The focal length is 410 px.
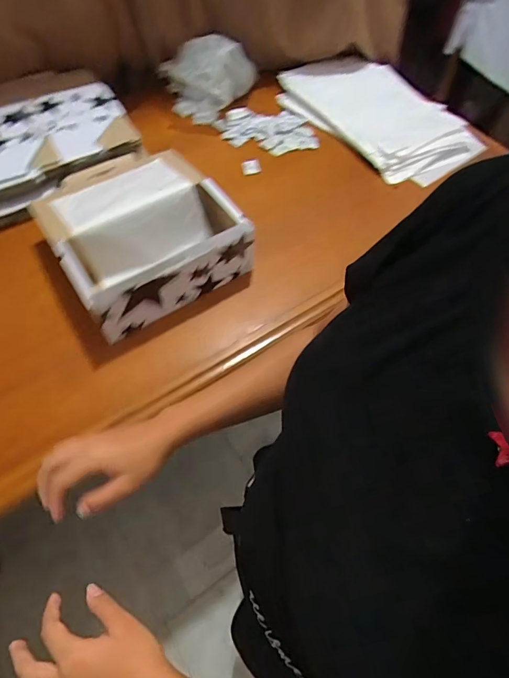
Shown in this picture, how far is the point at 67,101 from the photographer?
85.4 centimetres

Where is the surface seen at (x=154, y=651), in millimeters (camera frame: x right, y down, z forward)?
(-81, 255, 338)

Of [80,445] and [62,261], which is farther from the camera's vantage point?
[62,261]

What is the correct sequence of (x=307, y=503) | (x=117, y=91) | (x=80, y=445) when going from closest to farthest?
(x=80, y=445), (x=307, y=503), (x=117, y=91)

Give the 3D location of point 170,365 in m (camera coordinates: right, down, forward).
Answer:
(-0.133, 0.042, 0.662)

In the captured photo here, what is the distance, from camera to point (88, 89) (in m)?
0.88

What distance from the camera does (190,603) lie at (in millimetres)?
1198

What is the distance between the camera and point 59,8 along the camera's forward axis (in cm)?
80.8

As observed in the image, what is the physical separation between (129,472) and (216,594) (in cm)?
103.8

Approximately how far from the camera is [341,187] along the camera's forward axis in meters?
0.88

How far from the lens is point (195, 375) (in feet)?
2.16

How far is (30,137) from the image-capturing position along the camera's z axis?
0.82 m

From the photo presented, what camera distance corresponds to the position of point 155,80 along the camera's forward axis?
1080 millimetres

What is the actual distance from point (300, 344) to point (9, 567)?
1166 millimetres

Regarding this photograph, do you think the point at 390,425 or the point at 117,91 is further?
the point at 117,91

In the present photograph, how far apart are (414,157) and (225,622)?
1.32 m

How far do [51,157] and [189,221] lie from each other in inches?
13.39

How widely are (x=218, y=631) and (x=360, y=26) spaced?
1.64 m

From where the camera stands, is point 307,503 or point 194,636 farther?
point 194,636

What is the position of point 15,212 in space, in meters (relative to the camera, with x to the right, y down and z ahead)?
(-0.450, -0.240, 0.783)

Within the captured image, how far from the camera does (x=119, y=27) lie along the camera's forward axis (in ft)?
2.84

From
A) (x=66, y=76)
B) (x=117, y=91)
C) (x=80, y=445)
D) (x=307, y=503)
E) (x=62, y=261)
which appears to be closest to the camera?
(x=80, y=445)

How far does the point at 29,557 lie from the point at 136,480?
1033mm
